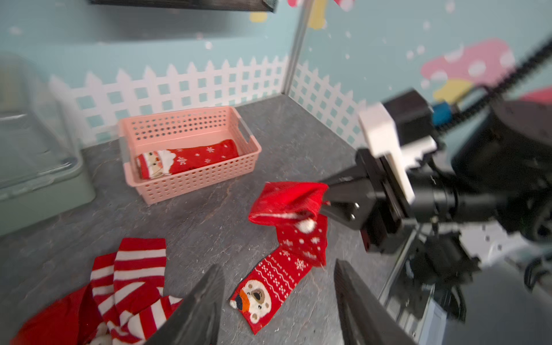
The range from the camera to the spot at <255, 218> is 18.5 centimeters.
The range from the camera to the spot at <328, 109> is 84.6 centimeters.
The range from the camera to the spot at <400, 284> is 44.6 centimeters.
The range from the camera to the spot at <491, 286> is 49.5 centimeters.
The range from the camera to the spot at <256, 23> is 66.7 centimeters.
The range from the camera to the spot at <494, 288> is 49.3 centimeters.
